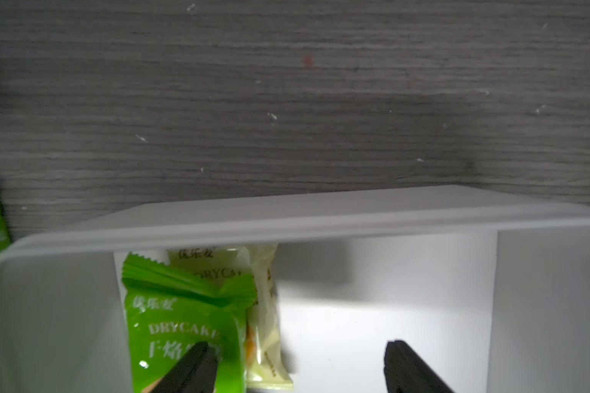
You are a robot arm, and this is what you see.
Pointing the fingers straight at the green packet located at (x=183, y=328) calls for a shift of 4 cm to the left and 1 cm up.
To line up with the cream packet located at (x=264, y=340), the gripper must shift left.
